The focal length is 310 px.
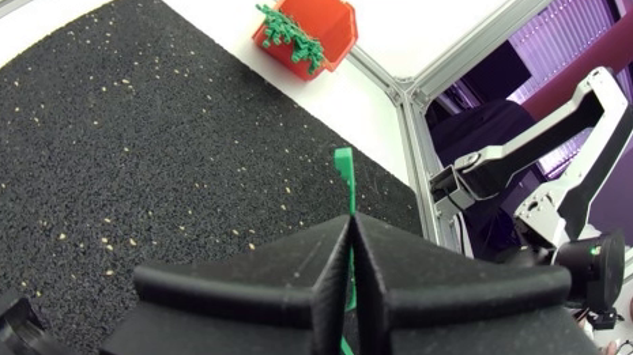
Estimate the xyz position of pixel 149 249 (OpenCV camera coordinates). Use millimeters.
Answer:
(-129, 58, 209)

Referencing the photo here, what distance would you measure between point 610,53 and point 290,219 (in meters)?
2.662

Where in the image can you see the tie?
[346, 157]

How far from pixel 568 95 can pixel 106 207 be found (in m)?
2.575

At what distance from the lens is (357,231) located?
8.7cm

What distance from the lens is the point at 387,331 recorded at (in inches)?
1.51

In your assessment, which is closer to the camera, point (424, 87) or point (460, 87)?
point (424, 87)

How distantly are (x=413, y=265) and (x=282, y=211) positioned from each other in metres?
0.280

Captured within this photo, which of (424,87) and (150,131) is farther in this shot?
(424,87)

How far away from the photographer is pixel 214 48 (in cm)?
38.7

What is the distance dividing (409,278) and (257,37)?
50.8 cm

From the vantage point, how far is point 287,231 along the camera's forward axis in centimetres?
31.6

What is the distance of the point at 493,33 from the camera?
0.646 metres

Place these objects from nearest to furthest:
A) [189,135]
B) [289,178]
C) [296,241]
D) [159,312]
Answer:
1. [159,312]
2. [296,241]
3. [189,135]
4. [289,178]

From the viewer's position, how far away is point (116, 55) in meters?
0.265

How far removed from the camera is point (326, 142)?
0.454m

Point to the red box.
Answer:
(309,27)

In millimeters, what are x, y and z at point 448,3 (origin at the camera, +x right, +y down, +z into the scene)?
(329, -438, 638)

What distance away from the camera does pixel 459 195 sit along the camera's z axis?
49.3cm
